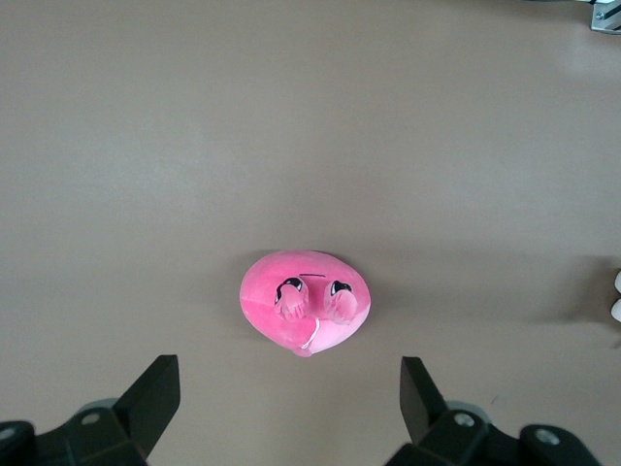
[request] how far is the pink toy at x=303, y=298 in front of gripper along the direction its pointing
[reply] approximately 28.4 centimetres
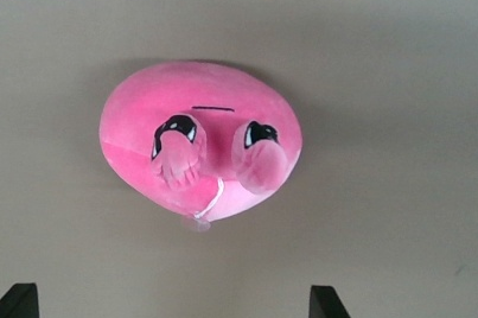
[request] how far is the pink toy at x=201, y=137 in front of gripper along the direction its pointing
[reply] approximately 18.6 centimetres
